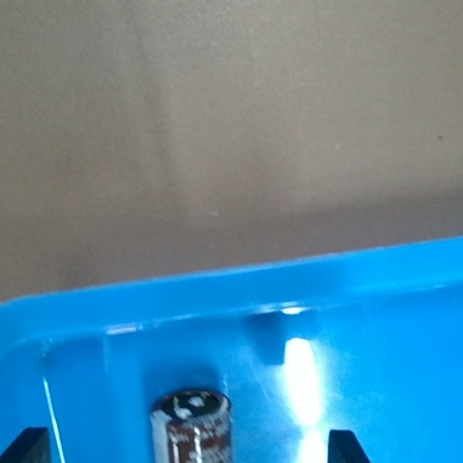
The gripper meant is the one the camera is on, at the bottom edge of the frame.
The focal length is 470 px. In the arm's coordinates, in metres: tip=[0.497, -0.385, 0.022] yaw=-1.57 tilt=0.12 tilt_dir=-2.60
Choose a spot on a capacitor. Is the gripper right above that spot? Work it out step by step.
Capacitor: at (188, 418)
Where the gripper would land: (189, 451)
Error right in the picture ≈ 0.000 m
Error up in the picture ≈ 0.011 m
Picture right, in the arm's axes = (cos(yaw), sin(yaw)) = (cos(-1.57), sin(-1.57)) = (0.001, -1.000)
Picture up, in the arm's axes = (-sin(yaw), cos(yaw)) = (1.000, 0.001)
Move = error right × picture right + error up × picture up = 0.000 × (0.001, -1.000) + 0.011 × (1.000, 0.001) = (0.011, 0.000) m
Target = tip + move = (0.497, -0.385) + (0.011, 0.000) = (0.508, -0.385) m
Distance to move = √(0.011² + 0.000²) = 0.011 m
Lined up (within 0.02 m)? 0.011 < 0.02, so yes
